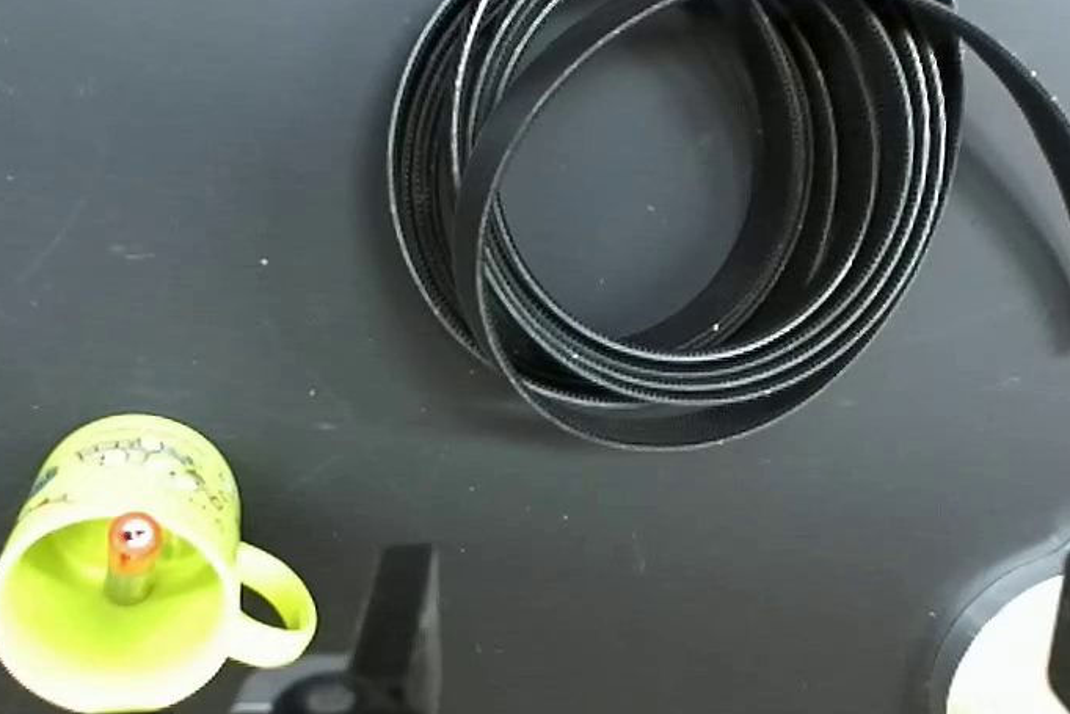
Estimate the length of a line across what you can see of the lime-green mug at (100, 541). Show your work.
True size ~ 10.8 cm
Endpoints: (47, 458), (195, 690)
Apparent size = sqrt((195 - 47)**2 + (690 - 458)**2) = 275 px
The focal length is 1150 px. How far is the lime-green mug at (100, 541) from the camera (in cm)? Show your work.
Distance = focal length * true size / apparent size = 1150 * 10.8 / 275 = 45.2 cm
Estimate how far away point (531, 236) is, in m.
0.489
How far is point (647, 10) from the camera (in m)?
0.406
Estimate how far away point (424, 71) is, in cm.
43.1
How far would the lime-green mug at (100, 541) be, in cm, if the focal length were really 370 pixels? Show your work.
Distance = focal length * true size / apparent size = 370 * 10.8 / 275 = 14.5 cm
